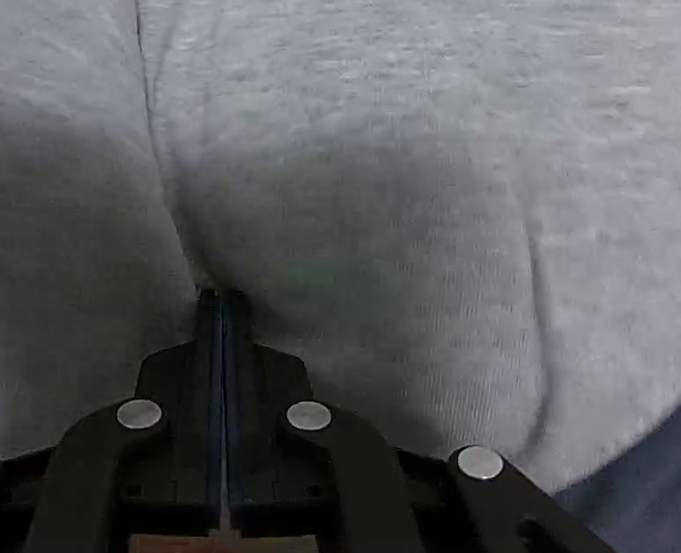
distance from camera to the spot at pixel (145, 468) in meters? 0.076m
Can you tell me which is farther away, the spot at pixel (302, 413) or the spot at pixel (284, 131)? The spot at pixel (284, 131)
How far is the spot at pixel (480, 223) from where the picture was taken in meters? 0.104m
Depth to the spot at pixel (544, 345), please. In meters, please. 0.104m
What depth would a depth sensor at the camera report for the spot at pixel (485, 413) in meters? 0.107m
Depth to the spot at pixel (236, 11), please. In meters, please. 0.114m
Compute the norm of the vector from the spot at pixel (480, 223) to the spot at pixel (544, 345). In meters, please. 0.028m
